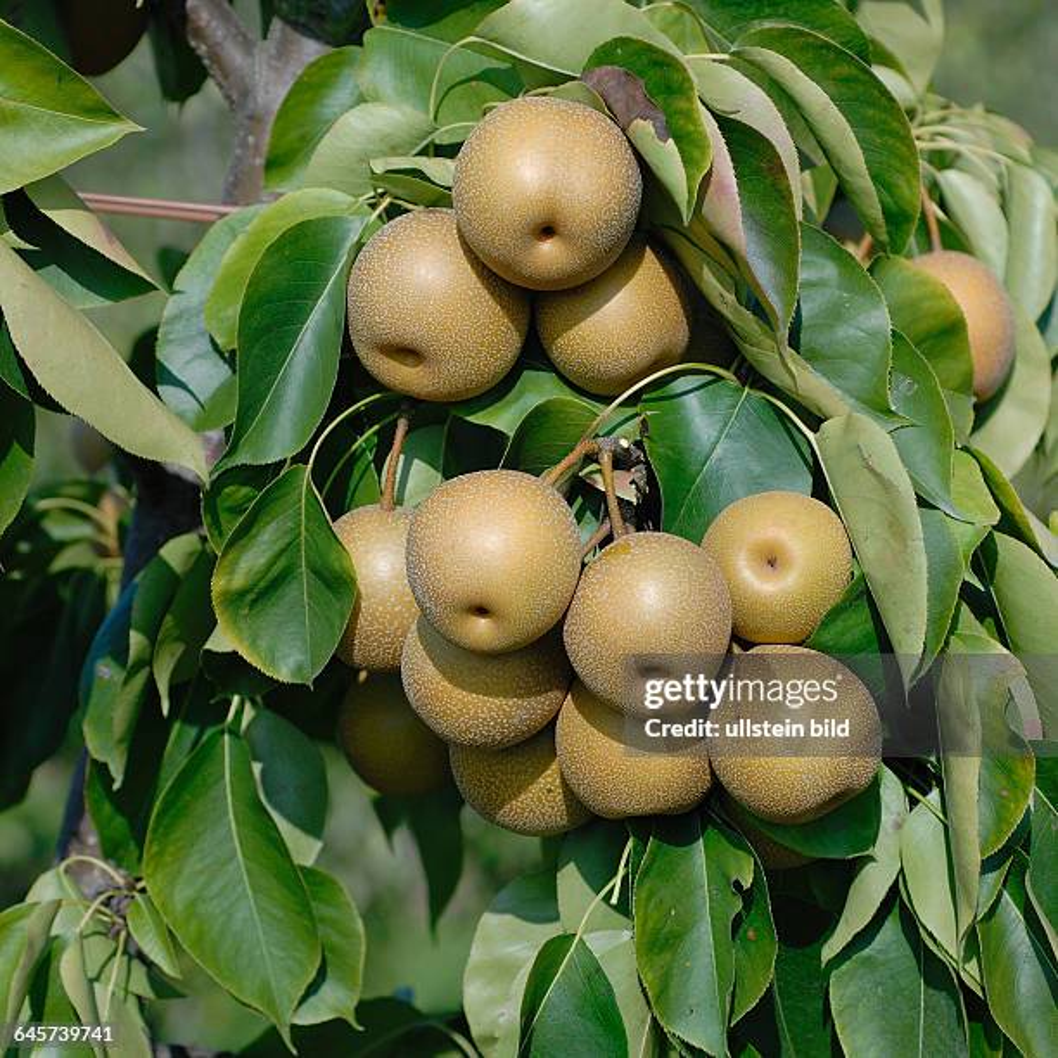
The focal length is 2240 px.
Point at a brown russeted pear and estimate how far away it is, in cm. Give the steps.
Pixel: (433, 312)
Edge pixels: (377, 232), (488, 388)
Span in pixels = sqrt((488 - 377)^2 + (388 - 232)^2) = 191 px
Real span: about 7.3 cm
Depth = focal length * real span / span in pixels = 2240 * 7.3 / 191 = 85.6 cm
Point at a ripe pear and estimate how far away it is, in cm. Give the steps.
Pixel: (547, 192)
Edge pixels: (517, 99), (574, 286)
Span in pixels = sqrt((574 - 517)^2 + (286 - 99)^2) = 195 px
Real span: about 7.2 cm
Depth = focal length * real span / span in pixels = 2240 * 7.2 / 195 = 82.7 cm
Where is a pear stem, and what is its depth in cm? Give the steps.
Pixel: (395, 460)
Edge pixels: (384, 509), (405, 407)
Span in pixels = sqrt((405 - 384)^2 + (509 - 407)^2) = 104 px
Real span: about 4.1 cm
Depth = focal length * real span / span in pixels = 2240 * 4.1 / 104 = 88.3 cm
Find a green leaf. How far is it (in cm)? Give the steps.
Pixel: (230, 880)
Edge pixels: (189, 759), (286, 1029)
Span in pixels = sqrt((286 - 189)^2 + (1029 - 759)^2) = 287 px
Real span: about 12.1 cm
Depth = focal length * real span / span in pixels = 2240 * 12.1 / 287 = 94.4 cm
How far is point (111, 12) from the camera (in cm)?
112.9
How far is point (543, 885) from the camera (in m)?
0.941
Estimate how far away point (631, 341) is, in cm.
85.2
